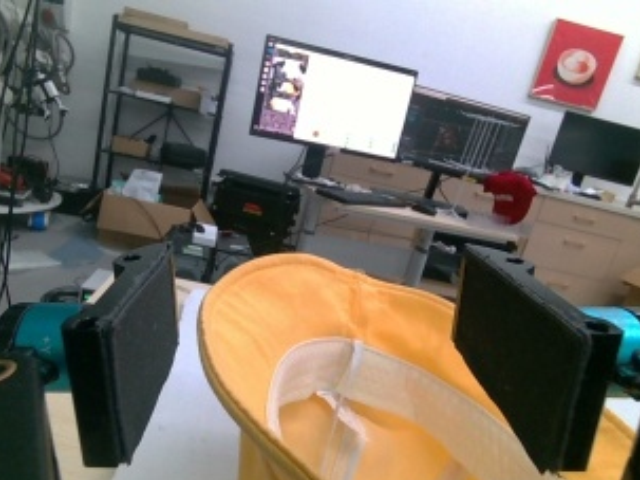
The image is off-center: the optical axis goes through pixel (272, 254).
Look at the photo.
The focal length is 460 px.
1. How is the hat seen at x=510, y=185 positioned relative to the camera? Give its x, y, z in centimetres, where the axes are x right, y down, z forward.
(90.1, -26.0, 173.4)
